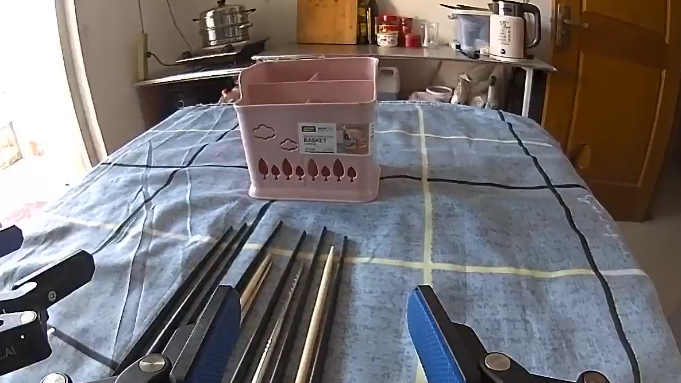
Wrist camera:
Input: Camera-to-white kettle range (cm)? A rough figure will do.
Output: 107
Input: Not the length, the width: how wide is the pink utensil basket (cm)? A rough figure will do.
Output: 14
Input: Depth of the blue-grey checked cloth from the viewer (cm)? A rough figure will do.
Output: 33
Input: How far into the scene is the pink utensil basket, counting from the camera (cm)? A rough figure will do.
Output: 34
